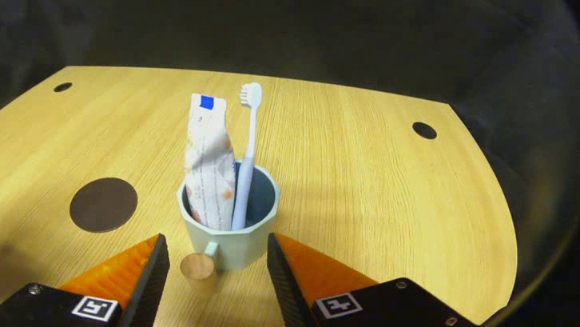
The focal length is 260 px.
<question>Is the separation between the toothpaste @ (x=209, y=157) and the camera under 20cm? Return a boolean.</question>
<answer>True</answer>
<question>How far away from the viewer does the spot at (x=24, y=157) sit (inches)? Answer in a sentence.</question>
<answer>From where the picture was taken, the spot at (x=24, y=157) is about 9.2in away.</answer>
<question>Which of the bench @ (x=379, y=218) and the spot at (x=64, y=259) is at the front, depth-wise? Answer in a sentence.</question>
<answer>Out of the bench @ (x=379, y=218) and the spot at (x=64, y=259), closest to the camera is the spot at (x=64, y=259).</answer>
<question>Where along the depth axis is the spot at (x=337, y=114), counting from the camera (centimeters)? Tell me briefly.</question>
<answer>The depth of the spot at (x=337, y=114) is 43.0cm.</answer>
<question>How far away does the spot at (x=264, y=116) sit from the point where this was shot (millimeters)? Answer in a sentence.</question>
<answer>From the viewpoint of this photo, the spot at (x=264, y=116) is 400mm away.</answer>
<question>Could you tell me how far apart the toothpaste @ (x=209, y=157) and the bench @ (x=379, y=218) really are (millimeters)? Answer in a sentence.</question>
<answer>The bench @ (x=379, y=218) lies at a distance from the toothpaste @ (x=209, y=157) of about 213mm.</answer>
